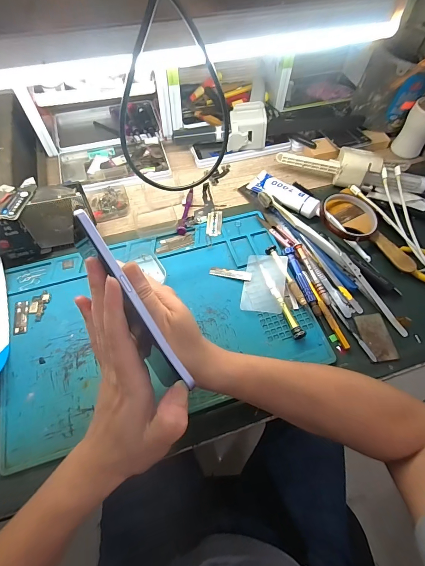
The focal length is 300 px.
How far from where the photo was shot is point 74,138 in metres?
0.54

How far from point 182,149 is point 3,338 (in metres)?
0.41

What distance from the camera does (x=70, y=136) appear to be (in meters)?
0.54

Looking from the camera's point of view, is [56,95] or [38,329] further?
[56,95]

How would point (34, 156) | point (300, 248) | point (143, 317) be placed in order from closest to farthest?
point (143, 317), point (300, 248), point (34, 156)

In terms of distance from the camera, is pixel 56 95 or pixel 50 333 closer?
pixel 50 333

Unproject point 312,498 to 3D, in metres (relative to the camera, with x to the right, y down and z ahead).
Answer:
(0.165, 0.357, 0.503)

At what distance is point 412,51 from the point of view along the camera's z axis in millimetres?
511

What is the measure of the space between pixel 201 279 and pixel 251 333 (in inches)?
3.90

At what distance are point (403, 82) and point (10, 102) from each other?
594mm

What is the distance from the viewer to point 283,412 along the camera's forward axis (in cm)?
29.7

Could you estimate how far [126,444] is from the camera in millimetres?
229

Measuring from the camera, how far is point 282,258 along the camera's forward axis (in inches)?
16.44

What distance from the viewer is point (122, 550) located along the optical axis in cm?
47.9

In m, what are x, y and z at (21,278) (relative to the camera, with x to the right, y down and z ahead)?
(-0.255, -0.006, 0.406)

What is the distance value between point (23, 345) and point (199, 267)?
23.8 centimetres

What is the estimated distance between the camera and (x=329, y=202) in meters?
0.48

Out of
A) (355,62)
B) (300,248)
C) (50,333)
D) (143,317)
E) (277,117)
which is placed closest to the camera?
(143,317)

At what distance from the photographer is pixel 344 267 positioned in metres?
0.42

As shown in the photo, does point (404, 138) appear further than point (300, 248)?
Yes

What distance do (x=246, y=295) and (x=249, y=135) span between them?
27.9 centimetres

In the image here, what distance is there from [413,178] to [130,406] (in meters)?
0.51

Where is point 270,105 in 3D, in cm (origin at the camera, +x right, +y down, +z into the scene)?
(11.1, -33.9, 58.0)
